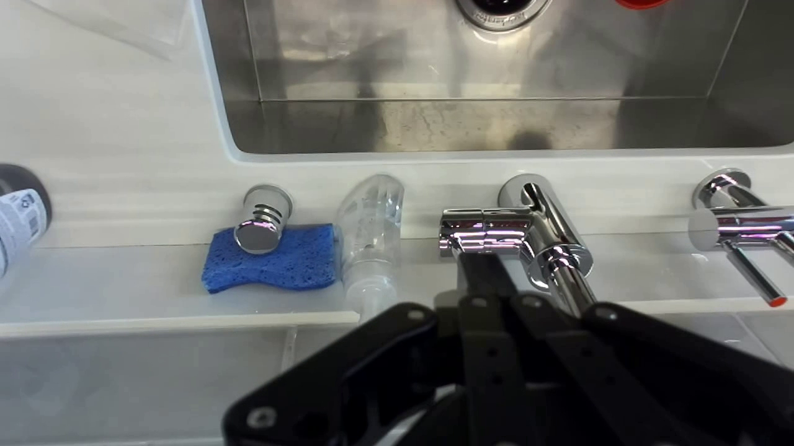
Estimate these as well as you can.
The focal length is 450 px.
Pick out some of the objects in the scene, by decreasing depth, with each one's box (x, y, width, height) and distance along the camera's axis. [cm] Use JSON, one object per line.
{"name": "stainless steel sink", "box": [203, 0, 591, 154], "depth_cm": 54.3}
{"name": "blue sponge", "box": [202, 224, 134, 70], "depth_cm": 41.0}
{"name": "chrome faucet", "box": [689, 168, 105, 139], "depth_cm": 39.8}
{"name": "chrome faucet handle", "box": [724, 242, 63, 65], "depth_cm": 39.3}
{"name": "clear plastic bottle", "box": [335, 175, 69, 146], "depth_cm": 38.6}
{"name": "chrome faucet", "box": [439, 174, 157, 143], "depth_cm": 38.0}

